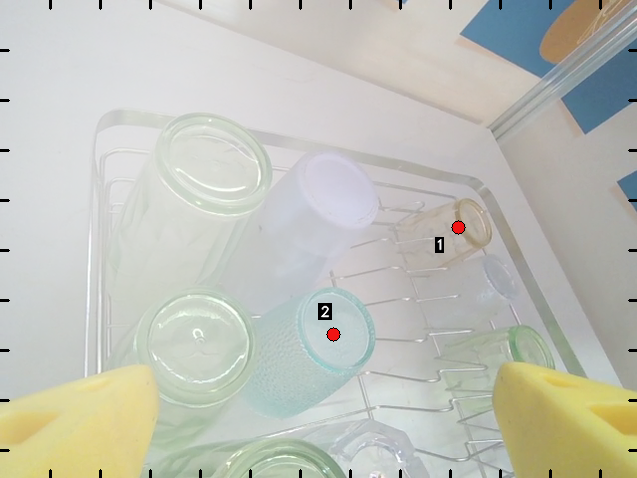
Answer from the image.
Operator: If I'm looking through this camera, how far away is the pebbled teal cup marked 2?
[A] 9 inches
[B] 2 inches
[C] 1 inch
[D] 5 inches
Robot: [A]
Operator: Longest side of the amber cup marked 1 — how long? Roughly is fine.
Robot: 4 inches
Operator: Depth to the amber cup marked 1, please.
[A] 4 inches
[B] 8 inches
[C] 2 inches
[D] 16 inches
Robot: [D]
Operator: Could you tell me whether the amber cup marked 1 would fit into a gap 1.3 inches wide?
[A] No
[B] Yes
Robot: [A]
